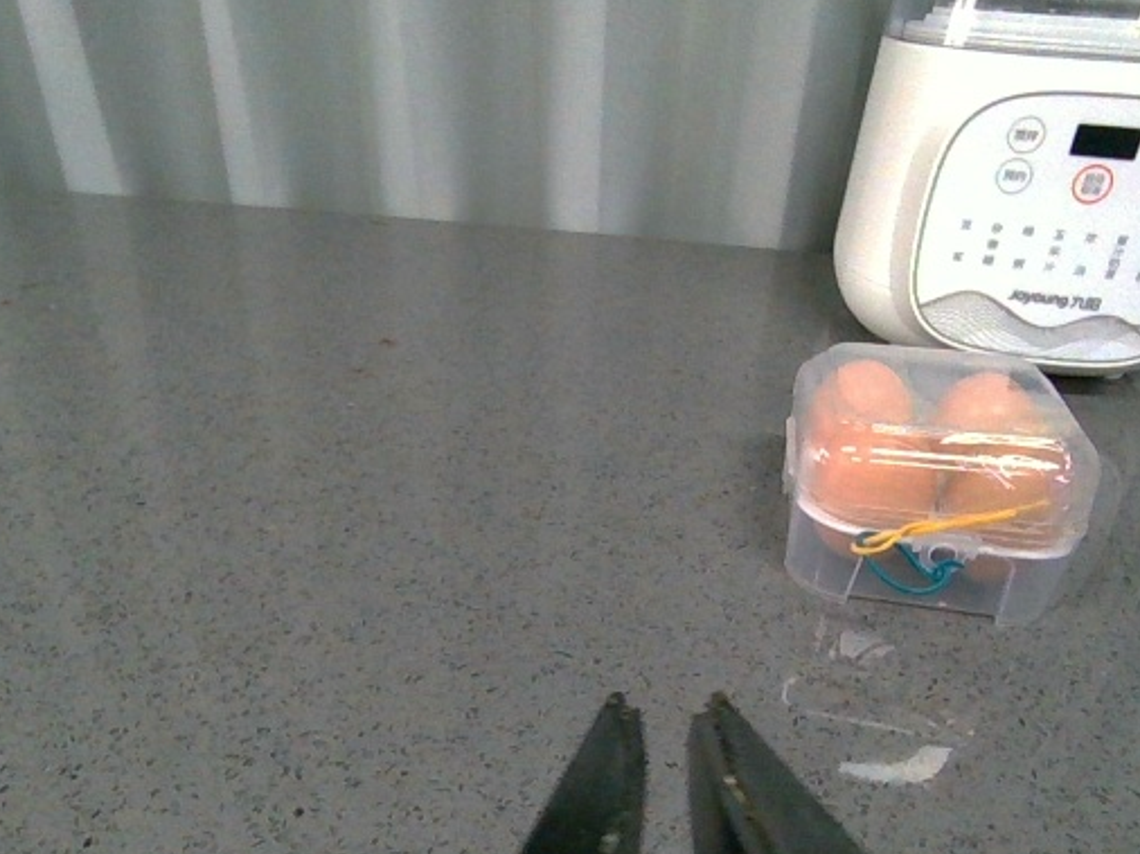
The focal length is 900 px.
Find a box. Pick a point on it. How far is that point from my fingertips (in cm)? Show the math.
Where the fingertips would meet: pixel (654, 726), depth ≈ 10.2 cm
Box: pixel (945, 467), depth ≈ 30.5 cm
Forward = object depth − fingertip depth = 30.5 − 10.2 = 20.3 cm
Right of the fingertips ≈ 11.7 cm
Down from the fingertips ≈ -4.5 cm
Straight-line distance = √(forward² + right² + down²) = √(20.3² + 11.7² + (-4.5)²) = 23.9 cm
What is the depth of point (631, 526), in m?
0.36
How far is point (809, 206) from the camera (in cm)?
72.7
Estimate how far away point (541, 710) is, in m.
0.27
